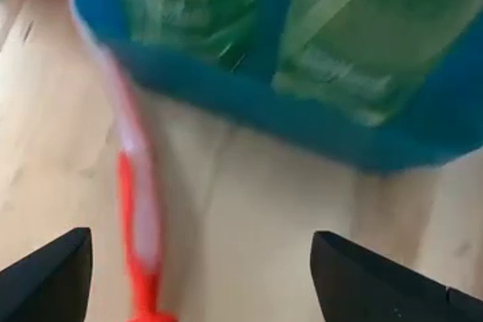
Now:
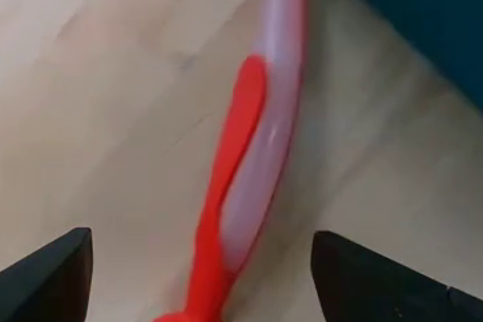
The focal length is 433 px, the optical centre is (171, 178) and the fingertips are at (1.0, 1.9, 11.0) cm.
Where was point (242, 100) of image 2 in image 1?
[123, 176]
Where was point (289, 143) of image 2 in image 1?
[156, 188]
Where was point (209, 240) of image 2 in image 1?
[132, 260]
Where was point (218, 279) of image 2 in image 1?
[145, 281]
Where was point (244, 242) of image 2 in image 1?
[152, 253]
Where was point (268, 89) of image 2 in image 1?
[133, 165]
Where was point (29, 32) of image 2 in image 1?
out of view
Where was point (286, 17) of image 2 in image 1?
[130, 125]
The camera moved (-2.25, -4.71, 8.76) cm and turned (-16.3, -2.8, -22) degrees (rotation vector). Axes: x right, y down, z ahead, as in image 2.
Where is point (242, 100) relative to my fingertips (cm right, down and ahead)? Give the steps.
In image 1: (123, 176)
Lens distortion: small
Corrected for the turn = (123, 176) rotated by (16.3, 2.8, 22) degrees = (171, 38)
Disparity in x = 171 − 242 = -71 px
Pixels from centre = 171 − 171 = 0 px
Depth = (focal length × move right − pixels from centre × move ahead) ÷ disparity = (433 × (-2.25) − 0 × 8.76) ÷ (-71) = (-974.25 − 0) ÷ (-71) = -974.25 ÷ (-71) = 13.7 cm
Right of the camera = (x − centre x) × depth ÷ focal length = (242 − 171) × 13.7 ÷ 433 = 2.2 cm
Down from the camera = (y − centre y) × depth ÷ focal length = (100 − 178) × 13.7 ÷ 433 = -2.5 cm
From the fingertips = (right, down, depth) − fingertips = (2.2, -2.5, 13.7) − (1.0, 1.9, 11.0) = (1.2, -4.4, 2.7) cm
Would closing now pinch that exact spot? no
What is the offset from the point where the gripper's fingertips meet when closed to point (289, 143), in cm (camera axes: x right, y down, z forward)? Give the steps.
In image 1: (156, 188)
Lens distortion: small
Corrected for the turn = (156, 188) rotated by (16.3, 2.8, 22) degrees = (198, 63)
Disparity in x = 198 − 289 = -91 px
Pixels from centre = 198 − 171 = 27 px
Depth = (focal length × move right − pixels from centre × move ahead) ÷ disparity = (433 × (-2.25) − 27 × 8.76) ÷ (-91) = (-974.25 − 236.52) ÷ (-91) = -1210.77 ÷ (-91) = 13.3 cm
Right of the camera = (x − centre x) × depth ÷ focal length = (289 − 171) × 13.3 ÷ 433 = 3.6 cm
Down from the camera = (y − centre y) × depth ÷ focal length = (143 − 178) × 13.3 ÷ 433 = -1.1 cm
From the fingertips = (right, down, depth) − fingertips = (3.6, -1.1, 13.3) − (1.0, 1.9, 11.0) = (2.6, -3.0, 2.3) cm
Would closing now pinch that exact spot? no
